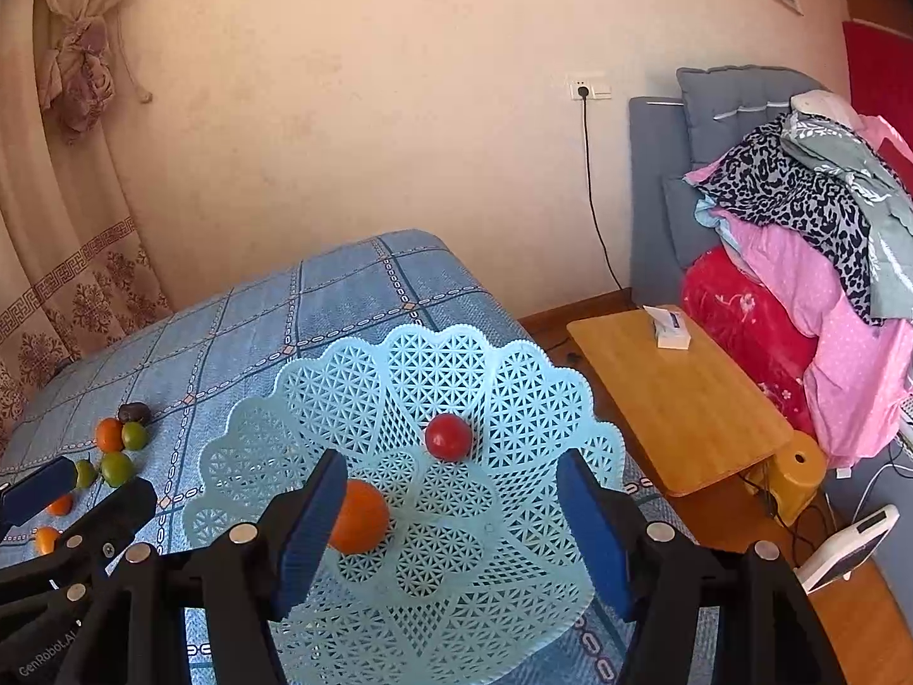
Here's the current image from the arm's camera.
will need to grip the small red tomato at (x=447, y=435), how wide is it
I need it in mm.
27 millimeters
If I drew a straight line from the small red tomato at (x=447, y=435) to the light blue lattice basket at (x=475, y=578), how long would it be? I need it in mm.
83 millimeters
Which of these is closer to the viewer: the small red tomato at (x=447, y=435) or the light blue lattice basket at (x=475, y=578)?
the light blue lattice basket
